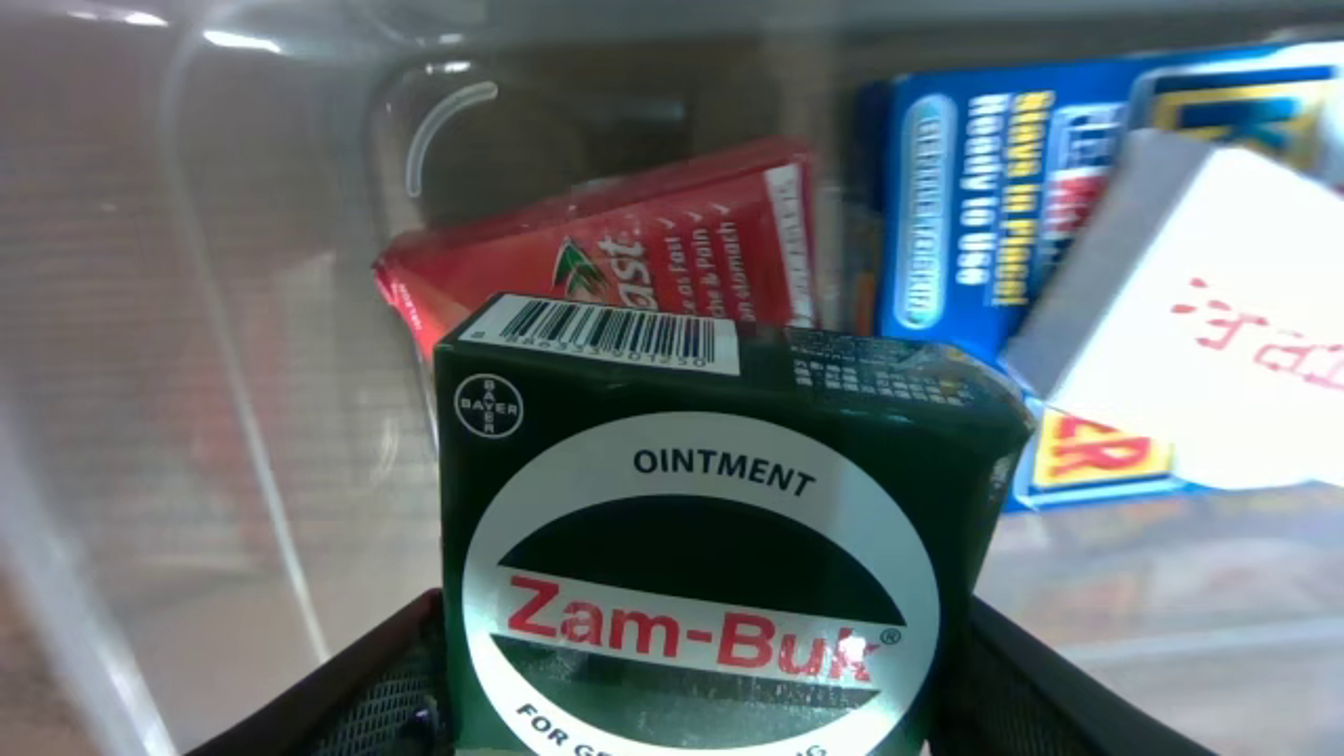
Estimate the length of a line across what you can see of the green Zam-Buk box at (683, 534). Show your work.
Physical size ≈ 5.9 cm
Endpoints: (444, 519), (984, 554)
Size in pixels = sqrt((984 - 444)^2 + (554 - 519)^2) = 541 px
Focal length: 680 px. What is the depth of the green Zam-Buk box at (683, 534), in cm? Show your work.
Distance = focal length * physical size / size in pixels = 680 * 5.9 / 541 = 7.4 cm
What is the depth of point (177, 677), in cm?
19.9
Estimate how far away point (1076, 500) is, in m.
0.165
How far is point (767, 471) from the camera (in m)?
0.070
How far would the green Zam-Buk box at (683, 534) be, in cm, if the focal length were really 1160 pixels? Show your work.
Distance = focal length * physical size / size in pixels = 1160 * 5.9 / 541 = 12.7 cm
